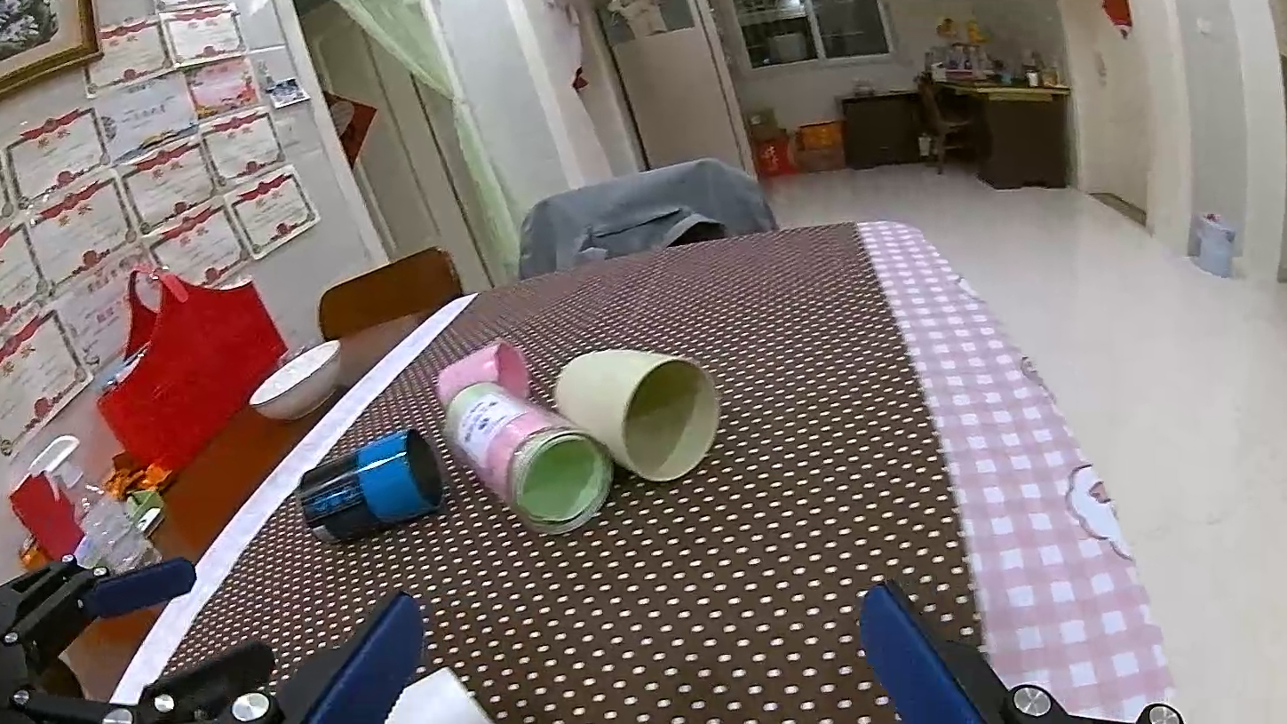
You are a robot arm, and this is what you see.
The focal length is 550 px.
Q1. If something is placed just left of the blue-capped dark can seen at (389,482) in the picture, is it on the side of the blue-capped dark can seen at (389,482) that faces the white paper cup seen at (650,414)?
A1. no

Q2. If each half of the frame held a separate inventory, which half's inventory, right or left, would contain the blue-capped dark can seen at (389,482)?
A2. left

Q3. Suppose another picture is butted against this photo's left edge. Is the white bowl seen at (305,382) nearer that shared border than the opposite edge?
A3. yes

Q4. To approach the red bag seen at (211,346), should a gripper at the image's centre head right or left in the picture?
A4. left

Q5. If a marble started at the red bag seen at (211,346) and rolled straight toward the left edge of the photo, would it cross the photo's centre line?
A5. no

